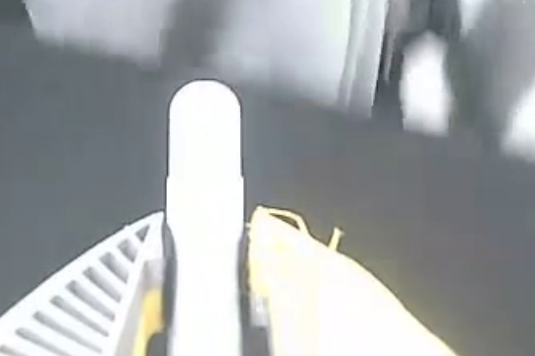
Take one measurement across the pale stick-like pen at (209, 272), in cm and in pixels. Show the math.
Actual span ≈ 1.1 cm
Edges: (175, 272), (237, 272)
Span in pixels = 237 - 175 = 62 px
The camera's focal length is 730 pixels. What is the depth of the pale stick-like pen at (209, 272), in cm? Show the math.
Distance from the camera = focal length * actual span / span in pixels = 730 * 1.1 / 62 = 13.0 cm
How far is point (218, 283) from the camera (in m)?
0.128
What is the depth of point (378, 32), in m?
0.712
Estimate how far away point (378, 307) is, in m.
0.099
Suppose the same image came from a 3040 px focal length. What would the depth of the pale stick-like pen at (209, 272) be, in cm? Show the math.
Distance from the camera = focal length * actual span / span in pixels = 3040 * 1.1 / 62 = 53.9 cm
